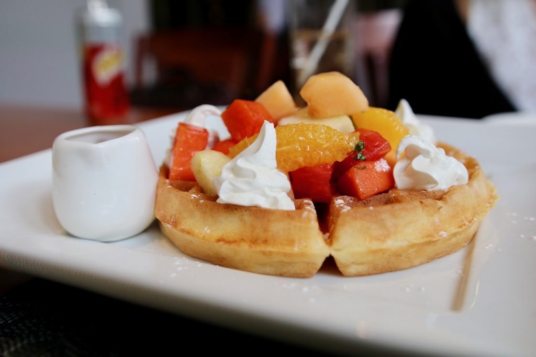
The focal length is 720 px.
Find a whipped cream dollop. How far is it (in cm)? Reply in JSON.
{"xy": [255, 176], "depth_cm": 35.6}
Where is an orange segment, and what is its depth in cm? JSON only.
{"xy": [305, 145], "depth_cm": 37.1}
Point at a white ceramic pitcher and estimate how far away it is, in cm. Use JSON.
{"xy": [104, 182], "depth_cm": 38.4}
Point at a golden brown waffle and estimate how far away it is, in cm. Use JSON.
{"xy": [348, 227], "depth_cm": 35.2}
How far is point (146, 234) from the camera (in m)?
0.412
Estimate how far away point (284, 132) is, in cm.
37.4
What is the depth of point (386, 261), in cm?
35.5
